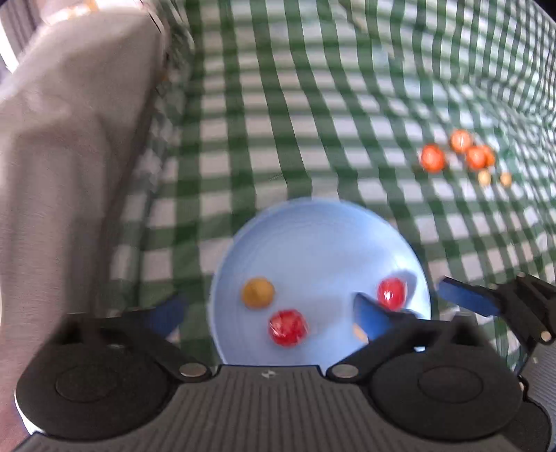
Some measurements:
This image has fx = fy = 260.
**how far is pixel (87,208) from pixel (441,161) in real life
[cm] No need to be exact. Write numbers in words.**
forty-one centimetres

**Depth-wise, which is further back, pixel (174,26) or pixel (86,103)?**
pixel (174,26)

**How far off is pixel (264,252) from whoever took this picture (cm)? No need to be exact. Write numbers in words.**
twenty-three centimetres

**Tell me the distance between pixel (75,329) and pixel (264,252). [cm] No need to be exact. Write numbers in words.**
seventeen centimetres

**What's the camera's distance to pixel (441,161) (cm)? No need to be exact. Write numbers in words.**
twenty-nine centimetres

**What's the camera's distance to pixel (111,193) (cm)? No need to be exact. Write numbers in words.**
twenty-one centimetres

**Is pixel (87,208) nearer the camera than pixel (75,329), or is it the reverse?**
pixel (75,329)

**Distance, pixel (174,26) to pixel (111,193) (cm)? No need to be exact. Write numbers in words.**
thirty-one centimetres

